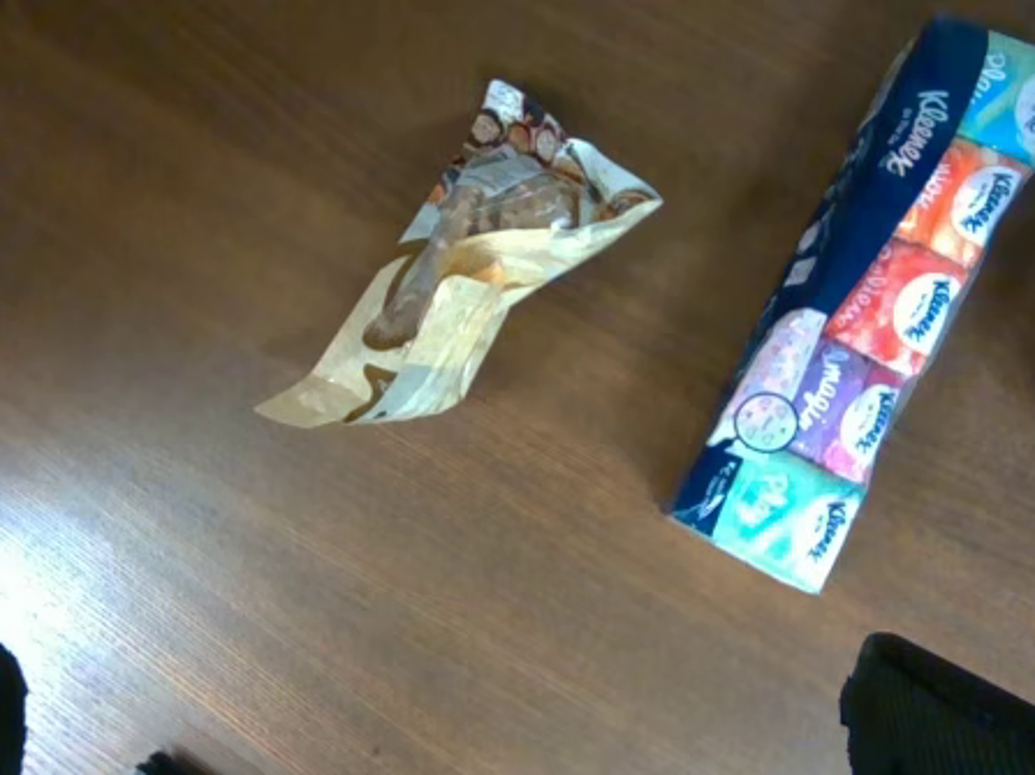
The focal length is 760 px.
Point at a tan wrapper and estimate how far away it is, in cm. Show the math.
Location: (538, 200)
Edge pixels: (376, 419), (578, 140)
Size in pixels = √((578 − 376)² + (419 − 140)²) = 344 px
Actual size ≈ 16.6 cm
Depth = focal length × actual size ÷ size in pixels = 760 × 16.6 ÷ 344 = 36.7 cm
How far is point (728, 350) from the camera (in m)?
0.396
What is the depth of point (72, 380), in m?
0.437
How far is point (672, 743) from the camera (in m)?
0.384
